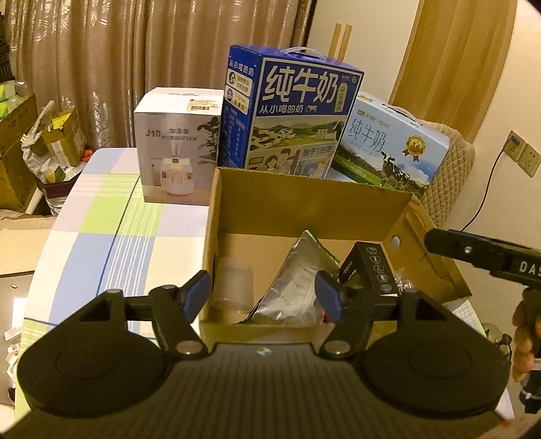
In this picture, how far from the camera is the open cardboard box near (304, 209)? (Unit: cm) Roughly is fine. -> Estimated at 39 centimeters.
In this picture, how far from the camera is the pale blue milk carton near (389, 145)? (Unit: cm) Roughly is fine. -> Estimated at 51 centimeters.
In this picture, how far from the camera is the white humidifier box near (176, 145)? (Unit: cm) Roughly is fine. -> Estimated at 36 centimeters.
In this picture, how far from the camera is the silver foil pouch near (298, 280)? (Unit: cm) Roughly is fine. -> Estimated at 31 centimeters.
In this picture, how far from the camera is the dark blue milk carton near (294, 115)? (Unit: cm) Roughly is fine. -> Estimated at 37 centimeters.
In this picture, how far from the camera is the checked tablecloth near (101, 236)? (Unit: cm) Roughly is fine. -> Estimated at 35 centimeters.
